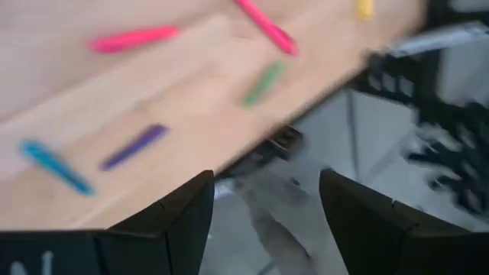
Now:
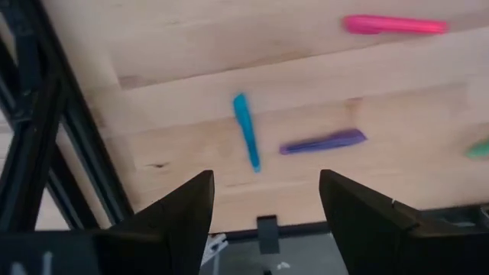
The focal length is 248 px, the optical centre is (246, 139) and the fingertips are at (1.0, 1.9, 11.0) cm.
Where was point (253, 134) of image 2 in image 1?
[66, 167]
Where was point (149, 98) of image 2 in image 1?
out of view
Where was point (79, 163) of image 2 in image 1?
out of view
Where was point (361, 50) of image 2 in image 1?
[123, 63]
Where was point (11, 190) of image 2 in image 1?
out of view
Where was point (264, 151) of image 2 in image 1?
[87, 175]
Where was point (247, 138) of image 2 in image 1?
[63, 172]
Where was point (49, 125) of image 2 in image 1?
out of view
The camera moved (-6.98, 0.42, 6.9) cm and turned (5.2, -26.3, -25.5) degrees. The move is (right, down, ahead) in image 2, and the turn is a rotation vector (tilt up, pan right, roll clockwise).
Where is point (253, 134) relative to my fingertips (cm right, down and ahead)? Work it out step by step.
Match in image 1: (66, 167)
Lens distortion: small
Corrected for the turn = (66, 167) rotated by (-5.2, 26.3, 25.5) degrees = (201, 139)
Parallax in x = 201 - 253 = -52 px
Pixels from centre = 201 - 246 = -45 px
Depth = (focal length · move right - pixels from centre · move ahead) / parallax = (248 · (-6.98) - (-45) · 6.9) / (-52) = (-1731.04 - (-310.5)) / (-52) = -1420.54 / (-52) = 27.3 cm
Right of the camera = (x - centre x) · depth / focal length = (253 - 246) · 27.3 / 248 = 0.8 cm
Down from the camera = (y - centre y) · depth / focal length = (134 - 139) · 27.3 / 248 = -0.6 cm
From the fingertips = (right, down, depth) - fingertips = (0.8, -0.6, 27.3) - (1.0, 1.9, 11.0) = (-0.2, -2.5, 16.3) cm
Between the fingers? no
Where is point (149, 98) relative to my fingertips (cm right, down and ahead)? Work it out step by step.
Match in image 1: out of view, so can't triangulate
Depth by eye ≈ 25.7 cm
Right of the camera = (x - centre x) · depth / focal length = (149 - 246) · 25.7 / 248 = -10.1 cm
Down from the camera = (y - centre y) · depth / focal length = (98 - 139) · 25.7 / 248 = -4.2 cm
From the fingertips = (right, down, depth) - fingertips = (-10.1, -4.2, 25.7) - (1.0, 1.9, 11.0) = (-11.1, -6.1, 14.7) cm
Between the fingers? no
